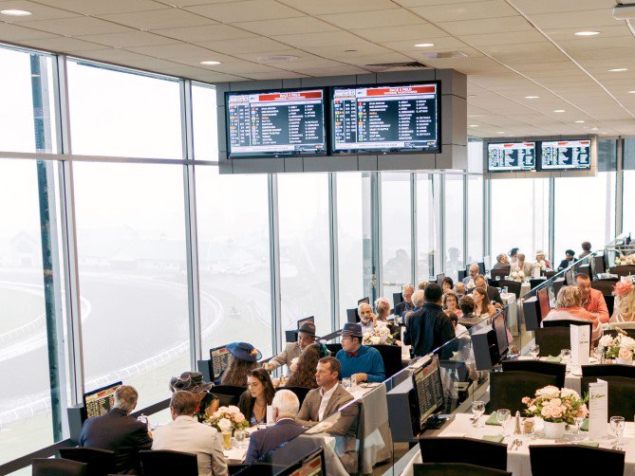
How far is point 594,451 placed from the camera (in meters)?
4.74

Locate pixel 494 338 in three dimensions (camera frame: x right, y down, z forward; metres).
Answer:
(1.75, 1.00, 8.41)

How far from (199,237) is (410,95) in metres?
3.47

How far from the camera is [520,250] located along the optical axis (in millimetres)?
24989

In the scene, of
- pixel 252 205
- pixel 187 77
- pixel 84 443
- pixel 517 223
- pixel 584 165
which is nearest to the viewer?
pixel 84 443

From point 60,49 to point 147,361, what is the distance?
3.81 metres

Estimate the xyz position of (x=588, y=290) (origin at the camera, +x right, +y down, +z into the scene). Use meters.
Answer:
(3.25, 0.63, 10.22)

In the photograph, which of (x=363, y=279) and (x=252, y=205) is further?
(x=363, y=279)

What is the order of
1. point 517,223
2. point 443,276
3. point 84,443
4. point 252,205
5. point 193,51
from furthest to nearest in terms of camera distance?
point 517,223 > point 443,276 > point 252,205 > point 193,51 > point 84,443

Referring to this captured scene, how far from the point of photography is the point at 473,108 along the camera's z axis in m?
14.3

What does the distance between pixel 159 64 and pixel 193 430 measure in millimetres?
4519

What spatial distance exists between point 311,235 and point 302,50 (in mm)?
6303

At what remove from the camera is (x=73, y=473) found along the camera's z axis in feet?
18.5

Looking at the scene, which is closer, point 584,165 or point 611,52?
point 611,52

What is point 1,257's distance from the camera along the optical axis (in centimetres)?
797

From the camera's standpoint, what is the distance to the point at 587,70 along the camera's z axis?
10110 mm

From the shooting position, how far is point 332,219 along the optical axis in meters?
14.9

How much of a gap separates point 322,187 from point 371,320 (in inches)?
154

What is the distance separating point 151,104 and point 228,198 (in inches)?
79.8

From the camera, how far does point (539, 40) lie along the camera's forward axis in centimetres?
790

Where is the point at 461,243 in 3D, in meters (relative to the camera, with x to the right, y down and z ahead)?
(3.87, 0.14, 22.85)

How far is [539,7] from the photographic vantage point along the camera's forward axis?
641 centimetres

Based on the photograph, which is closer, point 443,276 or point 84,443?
point 84,443
